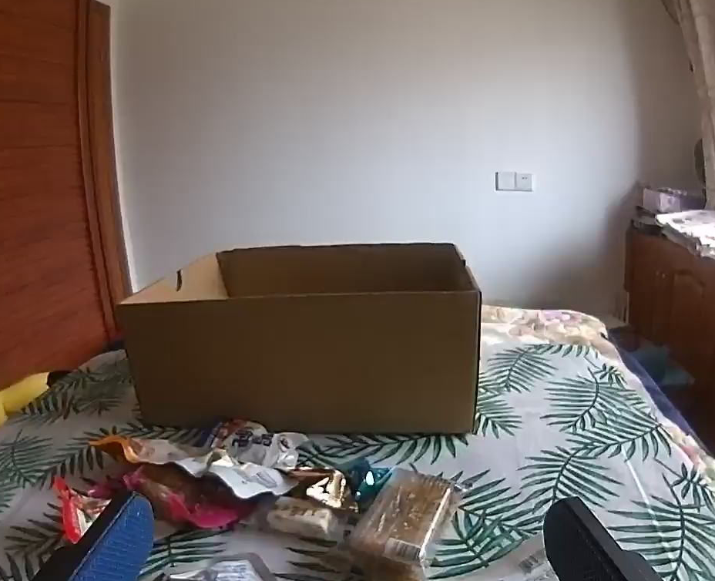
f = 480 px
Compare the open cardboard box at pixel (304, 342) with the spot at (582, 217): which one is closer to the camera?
the open cardboard box at pixel (304, 342)
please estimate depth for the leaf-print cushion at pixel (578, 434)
approximately 36.4cm
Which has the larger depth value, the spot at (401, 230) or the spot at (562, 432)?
the spot at (401, 230)
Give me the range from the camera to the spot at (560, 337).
approximately 126.3cm
